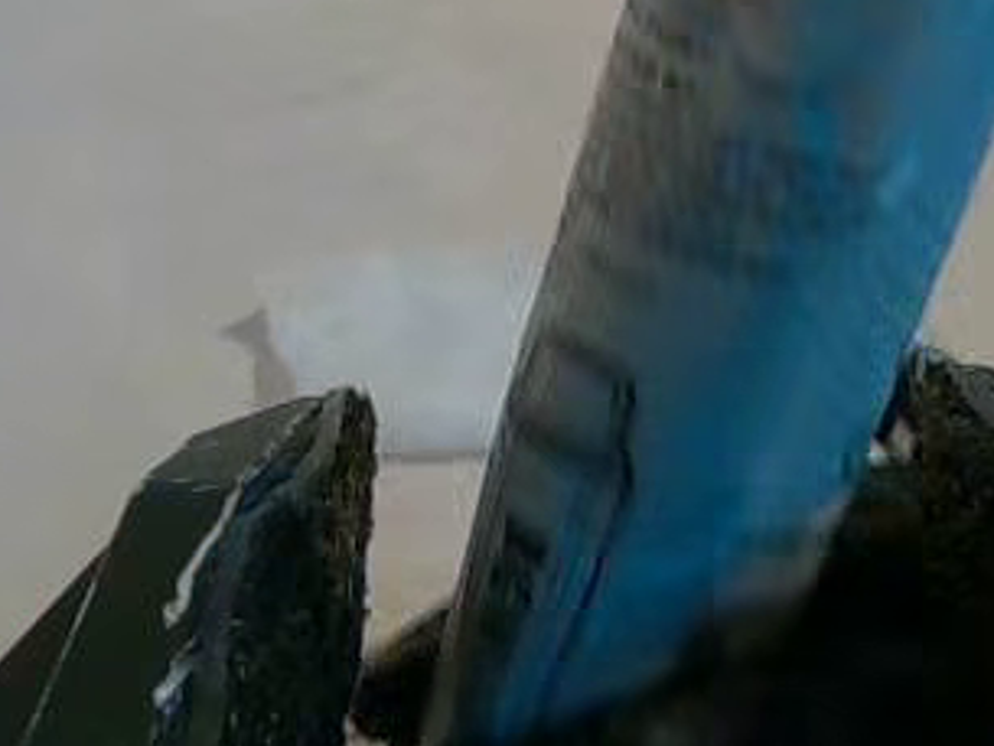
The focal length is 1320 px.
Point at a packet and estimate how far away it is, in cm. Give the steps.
Position in the image: (832, 70)
Endpoints: (613, 41), (973, 186)
Size in pixels = √((973 − 613)² + (186 − 41)²) = 388 px
Actual size ≈ 2.2 cm
Depth = focal length × actual size ÷ size in pixels = 1320 × 2.2 ÷ 388 = 7.5 cm
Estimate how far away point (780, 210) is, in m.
0.073
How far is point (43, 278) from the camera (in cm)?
34.6
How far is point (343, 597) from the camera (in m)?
0.093
